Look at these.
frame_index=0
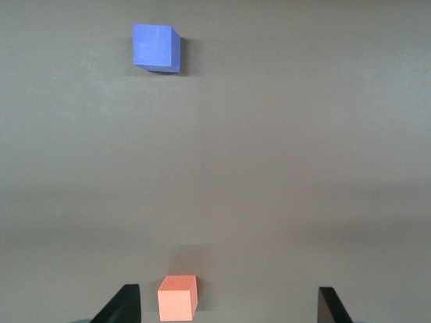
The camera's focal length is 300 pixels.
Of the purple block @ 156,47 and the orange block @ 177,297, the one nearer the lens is the purple block.
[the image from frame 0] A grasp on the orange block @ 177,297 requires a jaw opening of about 7.6 cm.
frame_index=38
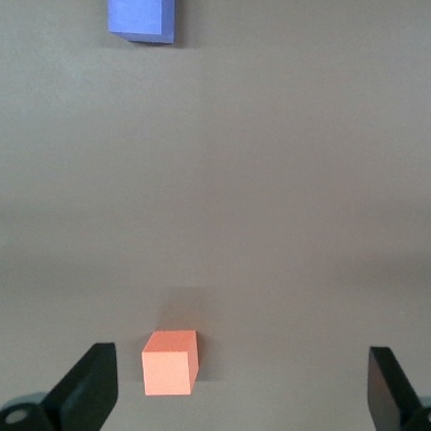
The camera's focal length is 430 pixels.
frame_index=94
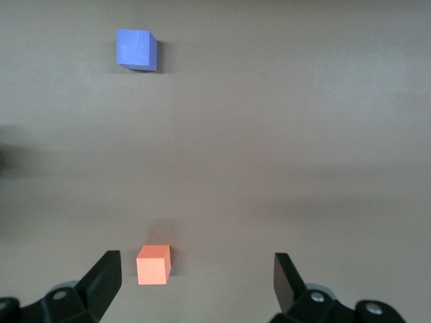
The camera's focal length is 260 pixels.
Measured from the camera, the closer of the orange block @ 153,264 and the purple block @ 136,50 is the purple block.
